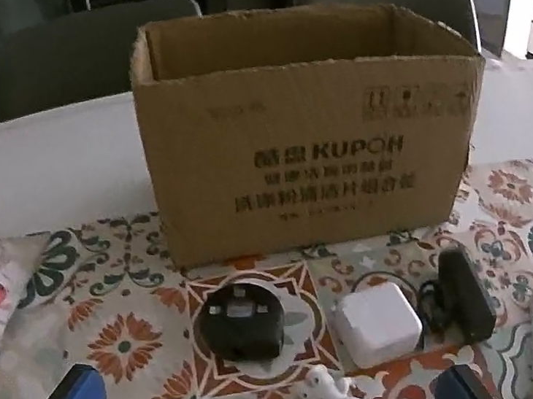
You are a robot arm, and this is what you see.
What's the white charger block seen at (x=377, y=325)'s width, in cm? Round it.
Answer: approximately 5 centimetres
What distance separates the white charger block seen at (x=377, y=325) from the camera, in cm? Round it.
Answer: approximately 26 centimetres
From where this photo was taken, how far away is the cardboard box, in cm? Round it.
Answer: approximately 27 centimetres
